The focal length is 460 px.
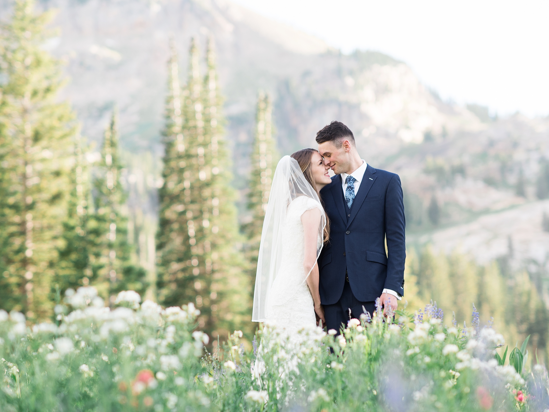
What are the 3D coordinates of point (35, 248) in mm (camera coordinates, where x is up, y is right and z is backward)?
(-2346, -13047, -25323)

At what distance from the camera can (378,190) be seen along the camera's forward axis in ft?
16.3

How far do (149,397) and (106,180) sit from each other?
113ft

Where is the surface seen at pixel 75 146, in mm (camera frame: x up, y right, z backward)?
(3827, -12792, -29865)

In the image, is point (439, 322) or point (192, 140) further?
point (192, 140)

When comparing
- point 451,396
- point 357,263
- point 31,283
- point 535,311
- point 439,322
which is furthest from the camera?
point 535,311

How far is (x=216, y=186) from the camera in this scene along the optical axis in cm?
3212

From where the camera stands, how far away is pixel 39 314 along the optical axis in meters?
25.9

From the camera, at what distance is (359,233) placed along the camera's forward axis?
193 inches

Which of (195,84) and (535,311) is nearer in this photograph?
(195,84)

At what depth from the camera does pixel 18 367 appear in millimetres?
3469

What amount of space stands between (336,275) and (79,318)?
2.76 m

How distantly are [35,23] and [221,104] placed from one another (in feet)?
41.1

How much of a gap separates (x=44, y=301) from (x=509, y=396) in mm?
26852

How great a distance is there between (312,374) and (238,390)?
73cm

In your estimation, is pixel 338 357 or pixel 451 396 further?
pixel 338 357

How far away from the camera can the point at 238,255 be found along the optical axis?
3210 cm

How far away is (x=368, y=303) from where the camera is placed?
4.86 metres

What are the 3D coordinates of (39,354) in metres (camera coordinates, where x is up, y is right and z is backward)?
(-1.05, -1.66, -3.27)

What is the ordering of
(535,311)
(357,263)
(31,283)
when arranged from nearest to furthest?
1. (357,263)
2. (31,283)
3. (535,311)

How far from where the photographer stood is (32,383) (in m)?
3.50

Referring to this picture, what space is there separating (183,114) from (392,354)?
3172 centimetres

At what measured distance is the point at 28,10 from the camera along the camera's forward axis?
89.4 ft
